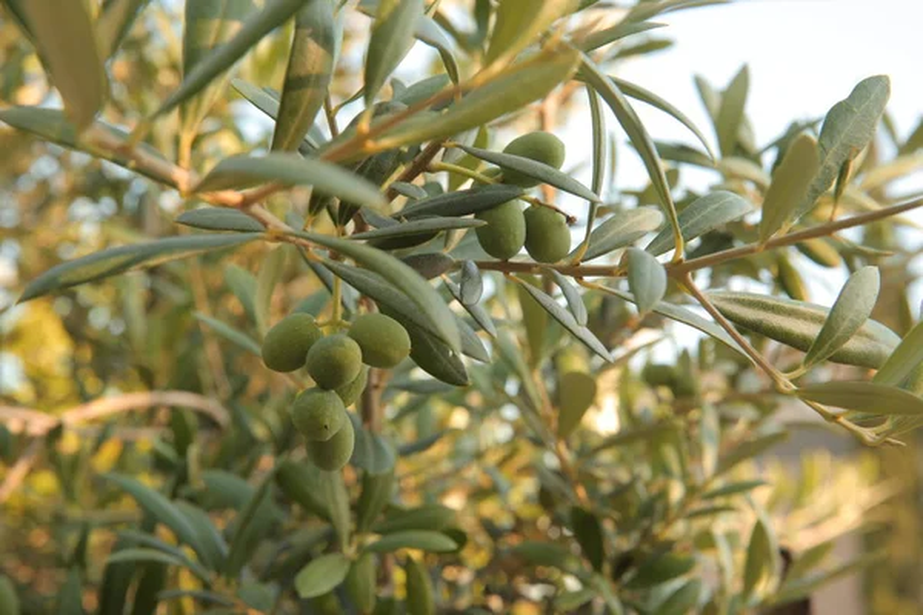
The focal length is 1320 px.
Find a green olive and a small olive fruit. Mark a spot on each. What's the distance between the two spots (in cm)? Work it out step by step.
Green olive: pixel (289, 342), depth: about 35.7 cm
Small olive fruit: pixel (536, 152), depth: about 36.5 cm
Offset across the image: about 8.5 cm
Depth offset = 36.5 - 35.7 = 0.8 cm
Total distance = sqrt(offset across the image^2 + depth offset^2) = sqrt(8.5^2 + 0.8^2) = 8.5 cm
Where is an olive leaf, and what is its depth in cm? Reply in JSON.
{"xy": [126, 260], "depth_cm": 32.3}
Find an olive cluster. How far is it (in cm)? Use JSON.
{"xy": [333, 375], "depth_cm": 34.2}
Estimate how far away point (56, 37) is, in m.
0.268
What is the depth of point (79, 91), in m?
0.278
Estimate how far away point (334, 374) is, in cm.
34.1
